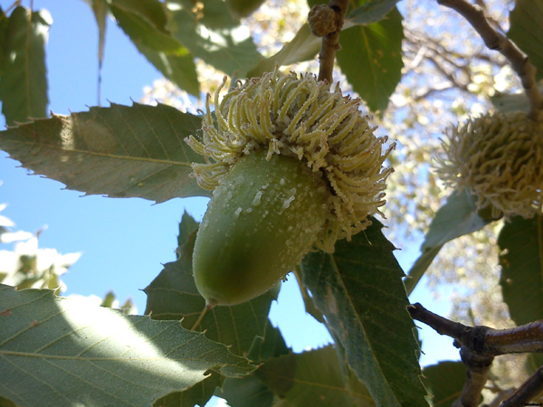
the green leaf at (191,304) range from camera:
5 in
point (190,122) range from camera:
5 in
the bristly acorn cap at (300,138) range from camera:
4 in
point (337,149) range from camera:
4 in
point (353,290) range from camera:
4 in
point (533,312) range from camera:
6 in
